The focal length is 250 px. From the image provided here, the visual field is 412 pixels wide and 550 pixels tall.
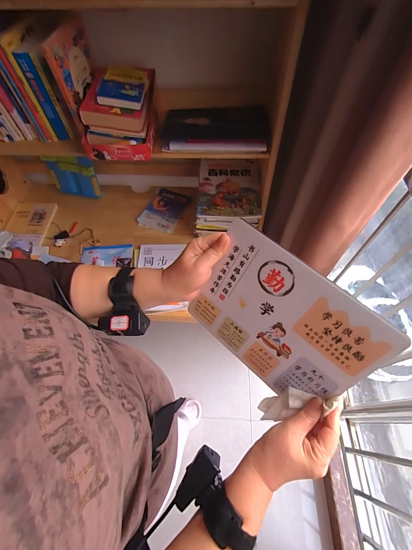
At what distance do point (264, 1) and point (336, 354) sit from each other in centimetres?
64.3

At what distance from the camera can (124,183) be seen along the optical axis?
1.08 meters

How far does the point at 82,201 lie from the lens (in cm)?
105.1

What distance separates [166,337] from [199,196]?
879 millimetres

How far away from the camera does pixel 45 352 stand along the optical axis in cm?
23.0

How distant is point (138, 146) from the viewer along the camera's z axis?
0.66 m

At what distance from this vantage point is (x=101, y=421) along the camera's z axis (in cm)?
22.9

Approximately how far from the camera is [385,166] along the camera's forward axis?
44.2cm

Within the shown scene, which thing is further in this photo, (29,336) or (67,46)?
(67,46)

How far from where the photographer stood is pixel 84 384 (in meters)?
0.25

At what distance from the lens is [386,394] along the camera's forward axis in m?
1.08

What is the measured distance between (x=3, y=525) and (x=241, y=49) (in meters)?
0.93

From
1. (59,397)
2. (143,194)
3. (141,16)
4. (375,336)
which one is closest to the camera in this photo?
(59,397)

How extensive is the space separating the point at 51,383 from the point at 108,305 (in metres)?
0.16

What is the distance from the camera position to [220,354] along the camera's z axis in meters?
1.36

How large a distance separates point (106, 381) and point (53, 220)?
37.34 inches

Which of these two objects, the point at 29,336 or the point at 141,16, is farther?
the point at 141,16

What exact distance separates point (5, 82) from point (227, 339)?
2.657ft

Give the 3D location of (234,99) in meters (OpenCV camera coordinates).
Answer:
(0.091, -0.559, 0.796)

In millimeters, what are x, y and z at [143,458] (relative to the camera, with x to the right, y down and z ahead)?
(-84, 246, 335)

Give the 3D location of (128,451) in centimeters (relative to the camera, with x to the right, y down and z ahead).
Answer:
(-7.6, 17.2, 24.3)

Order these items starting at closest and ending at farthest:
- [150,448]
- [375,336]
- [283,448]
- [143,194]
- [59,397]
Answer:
[59,397], [375,336], [283,448], [150,448], [143,194]

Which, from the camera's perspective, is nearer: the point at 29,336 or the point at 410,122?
the point at 29,336
